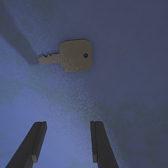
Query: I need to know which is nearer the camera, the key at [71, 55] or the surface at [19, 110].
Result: the key at [71, 55]
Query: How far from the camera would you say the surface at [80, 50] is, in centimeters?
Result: approx. 11.8 cm
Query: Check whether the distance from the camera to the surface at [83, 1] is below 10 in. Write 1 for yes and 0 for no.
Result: 1
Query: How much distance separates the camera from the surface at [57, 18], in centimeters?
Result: approx. 11.0 cm
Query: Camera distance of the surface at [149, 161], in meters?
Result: approx. 0.190 m
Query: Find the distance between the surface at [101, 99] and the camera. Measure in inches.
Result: approx. 5.7 in
